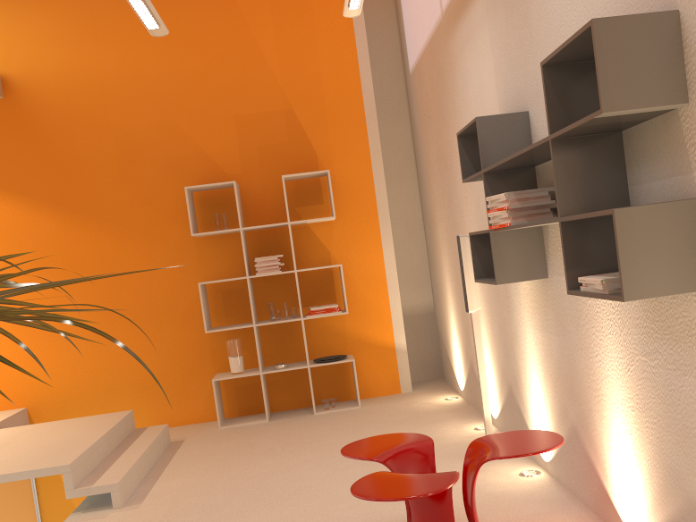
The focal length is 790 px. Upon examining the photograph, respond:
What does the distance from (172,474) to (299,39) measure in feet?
12.5

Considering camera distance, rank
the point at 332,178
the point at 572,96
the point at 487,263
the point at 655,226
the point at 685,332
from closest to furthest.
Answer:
the point at 655,226, the point at 685,332, the point at 572,96, the point at 487,263, the point at 332,178

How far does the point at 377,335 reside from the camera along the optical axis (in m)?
7.01

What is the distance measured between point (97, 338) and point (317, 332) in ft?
6.12

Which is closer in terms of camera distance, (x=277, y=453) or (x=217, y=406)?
(x=277, y=453)

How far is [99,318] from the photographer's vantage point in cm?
688

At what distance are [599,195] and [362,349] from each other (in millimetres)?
4509

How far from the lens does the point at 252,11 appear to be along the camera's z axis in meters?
6.95

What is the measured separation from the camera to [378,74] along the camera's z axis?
24.6 ft

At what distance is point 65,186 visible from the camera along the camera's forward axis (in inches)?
270

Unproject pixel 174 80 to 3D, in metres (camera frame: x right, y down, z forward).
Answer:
(-1.47, -1.53, 6.92)

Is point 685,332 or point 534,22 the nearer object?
point 685,332

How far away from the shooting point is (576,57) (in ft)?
8.48

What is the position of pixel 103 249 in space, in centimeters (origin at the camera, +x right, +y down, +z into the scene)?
(-208, -9, 688)

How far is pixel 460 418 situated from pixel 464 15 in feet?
9.11

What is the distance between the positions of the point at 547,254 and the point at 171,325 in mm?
4102

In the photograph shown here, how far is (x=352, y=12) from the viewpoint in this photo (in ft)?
16.8

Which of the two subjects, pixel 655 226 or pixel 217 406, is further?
pixel 217 406

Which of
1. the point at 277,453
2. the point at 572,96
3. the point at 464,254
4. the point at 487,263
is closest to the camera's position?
the point at 572,96

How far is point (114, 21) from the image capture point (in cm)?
689

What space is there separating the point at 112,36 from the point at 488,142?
436 centimetres

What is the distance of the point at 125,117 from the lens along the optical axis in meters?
6.90

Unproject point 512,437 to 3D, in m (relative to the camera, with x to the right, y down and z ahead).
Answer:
(0.68, 0.73, 3.23)
